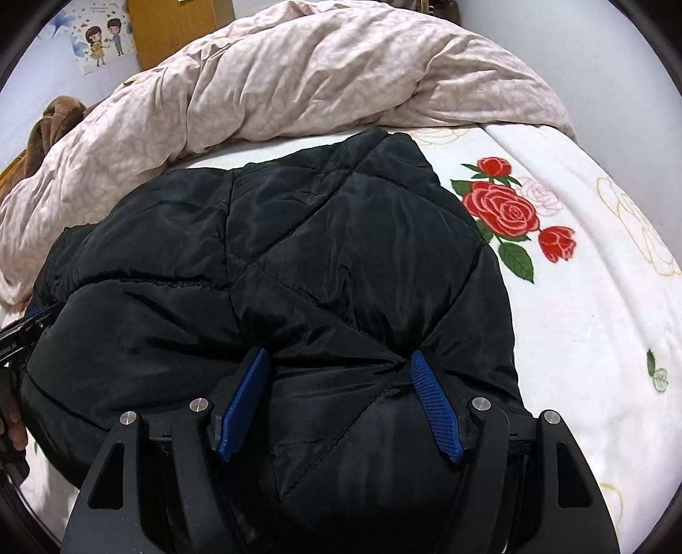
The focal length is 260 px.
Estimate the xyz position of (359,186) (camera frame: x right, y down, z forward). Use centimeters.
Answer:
(1.1, -5.5, 13.6)

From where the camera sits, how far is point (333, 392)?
107mm

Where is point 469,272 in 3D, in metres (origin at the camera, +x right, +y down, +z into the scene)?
(0.065, -0.007, 0.120)

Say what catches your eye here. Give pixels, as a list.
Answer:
- wall sticker (99, 43)

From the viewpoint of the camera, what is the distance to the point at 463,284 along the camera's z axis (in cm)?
11.8

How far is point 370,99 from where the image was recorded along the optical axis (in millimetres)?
337

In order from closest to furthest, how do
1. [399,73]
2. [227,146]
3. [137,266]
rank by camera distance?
[137,266] < [399,73] < [227,146]

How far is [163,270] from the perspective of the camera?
0.122m

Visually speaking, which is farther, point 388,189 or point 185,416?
point 388,189

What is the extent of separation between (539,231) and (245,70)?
1.551 ft

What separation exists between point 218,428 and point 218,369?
5.7cm

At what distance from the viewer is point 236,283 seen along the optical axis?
0.122m

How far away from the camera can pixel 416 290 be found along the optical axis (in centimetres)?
11.6

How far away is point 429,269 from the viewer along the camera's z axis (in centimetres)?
11.8

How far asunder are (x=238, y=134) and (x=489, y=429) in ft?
1.754

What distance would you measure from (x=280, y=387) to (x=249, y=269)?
5.8 centimetres

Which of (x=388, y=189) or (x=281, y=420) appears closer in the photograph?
(x=281, y=420)

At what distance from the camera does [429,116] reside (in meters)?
0.353
